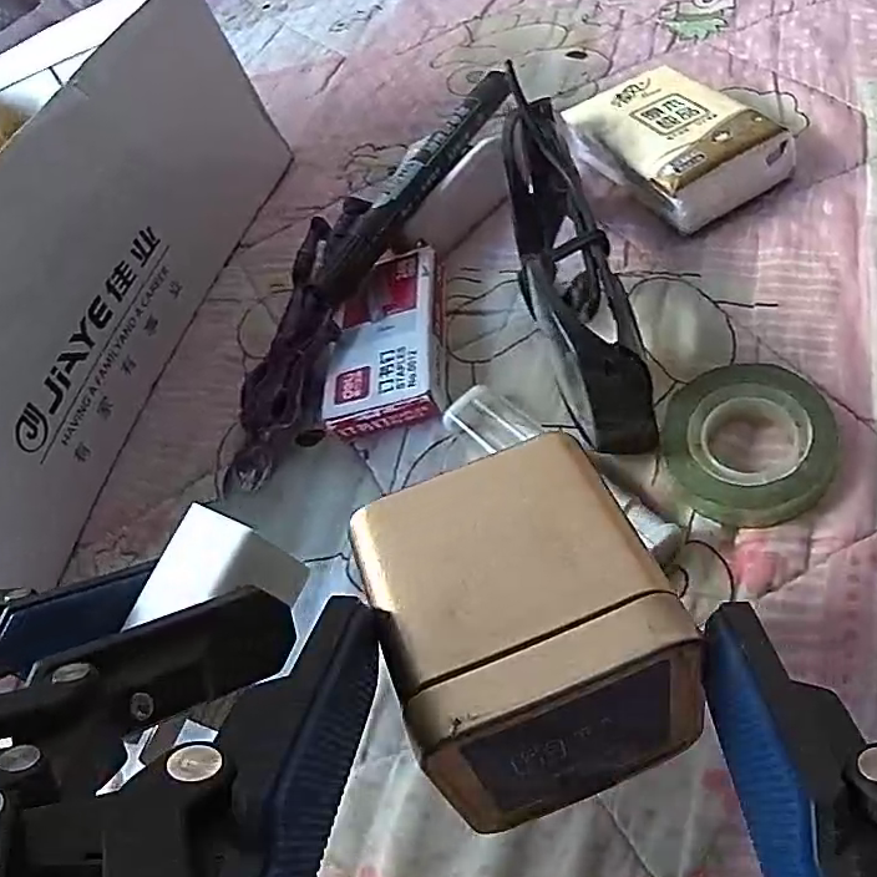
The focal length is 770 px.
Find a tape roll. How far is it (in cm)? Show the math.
Pixel: (746, 446)
Opposite edges: (666, 473), (835, 417)
Size in the image = sqrt((835 - 666)**2 + (473 - 417)**2) = 178 px
Physical size ~ 5.0 cm
Distance from the camera = focal length * physical size / size in the image = 770 * 5.0 / 178 = 21.6 cm
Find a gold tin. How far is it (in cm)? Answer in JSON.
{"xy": [528, 621], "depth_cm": 11.3}
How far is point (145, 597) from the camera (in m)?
0.148
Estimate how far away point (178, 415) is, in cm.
28.0
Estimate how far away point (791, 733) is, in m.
0.085
